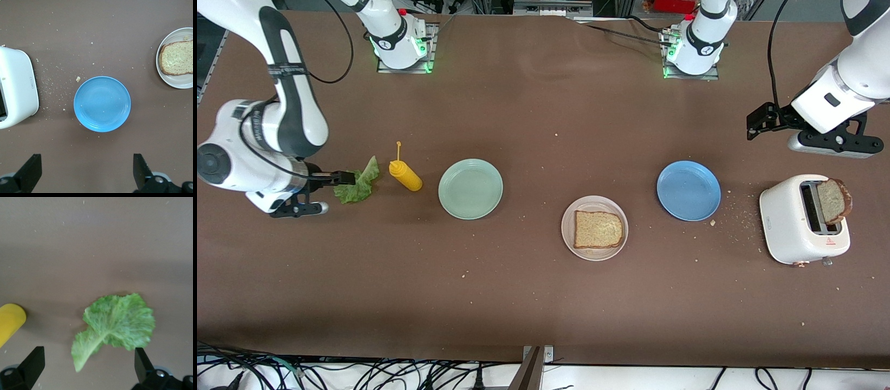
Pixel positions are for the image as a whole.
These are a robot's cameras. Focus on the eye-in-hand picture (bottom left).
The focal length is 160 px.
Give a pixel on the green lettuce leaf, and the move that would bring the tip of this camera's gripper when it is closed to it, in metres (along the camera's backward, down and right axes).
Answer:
(118, 321), offset (-0.094, -0.013, 0.042)

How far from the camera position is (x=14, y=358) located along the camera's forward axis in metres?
0.33

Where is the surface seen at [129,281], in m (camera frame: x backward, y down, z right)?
(-0.250, -0.019, 0.053)

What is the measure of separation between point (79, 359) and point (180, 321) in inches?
7.41

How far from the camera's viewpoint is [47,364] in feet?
1.07

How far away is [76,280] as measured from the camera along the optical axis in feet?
0.84

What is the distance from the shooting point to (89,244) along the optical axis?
23.3 cm

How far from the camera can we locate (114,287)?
25.5 centimetres

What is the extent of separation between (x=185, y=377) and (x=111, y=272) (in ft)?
0.58

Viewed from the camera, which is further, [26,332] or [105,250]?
[26,332]

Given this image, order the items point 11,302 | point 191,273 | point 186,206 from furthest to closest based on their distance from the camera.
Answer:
point 11,302 > point 191,273 > point 186,206

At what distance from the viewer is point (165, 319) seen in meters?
0.27

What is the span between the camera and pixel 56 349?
0.31 metres

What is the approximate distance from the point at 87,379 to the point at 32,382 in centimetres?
23.9

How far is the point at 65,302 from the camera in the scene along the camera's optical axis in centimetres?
27.1

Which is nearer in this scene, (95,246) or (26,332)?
(95,246)

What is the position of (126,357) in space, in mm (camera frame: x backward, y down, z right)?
(-306, 127, 60)

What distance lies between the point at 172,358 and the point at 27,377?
27.8 cm
